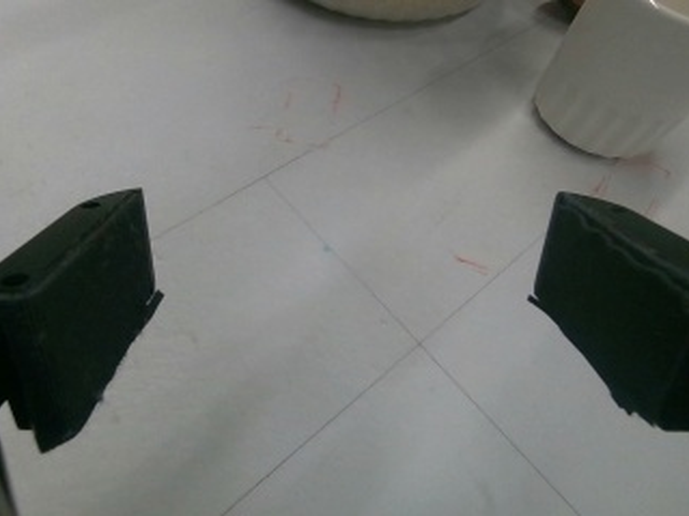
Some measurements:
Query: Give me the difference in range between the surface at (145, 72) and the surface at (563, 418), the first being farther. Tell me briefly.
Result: About 0.053 meters.
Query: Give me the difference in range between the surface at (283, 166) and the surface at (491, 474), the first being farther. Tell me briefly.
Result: About 0.050 meters.
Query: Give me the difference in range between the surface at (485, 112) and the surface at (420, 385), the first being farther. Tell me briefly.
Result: About 0.073 meters.
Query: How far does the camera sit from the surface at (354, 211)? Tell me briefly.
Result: Roughly 0.193 meters.
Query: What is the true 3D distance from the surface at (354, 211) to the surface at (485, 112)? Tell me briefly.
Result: Around 0.093 meters, point to point.
